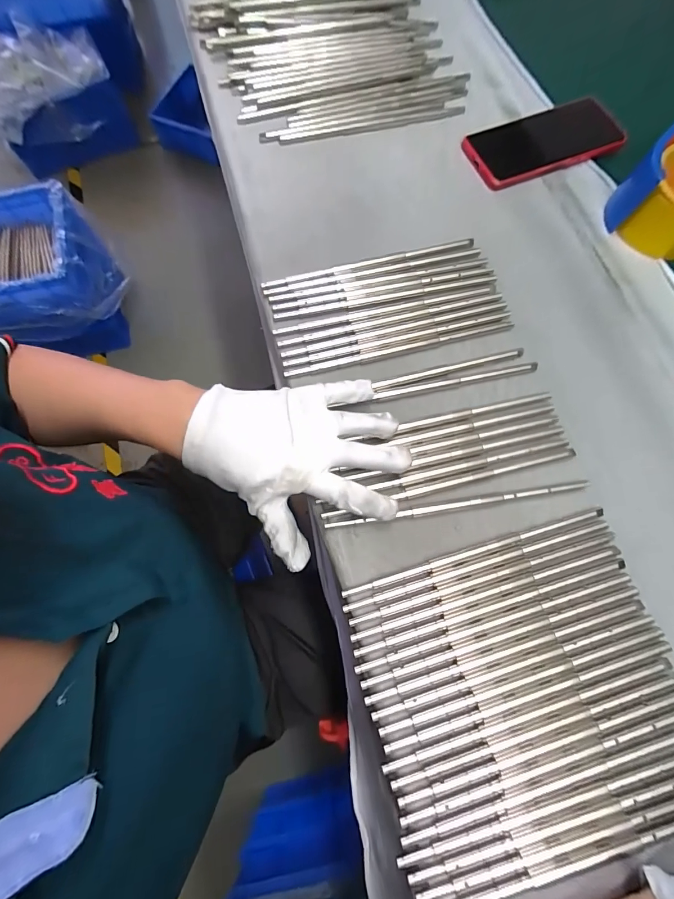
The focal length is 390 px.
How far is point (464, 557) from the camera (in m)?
0.294
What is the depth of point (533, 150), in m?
0.421
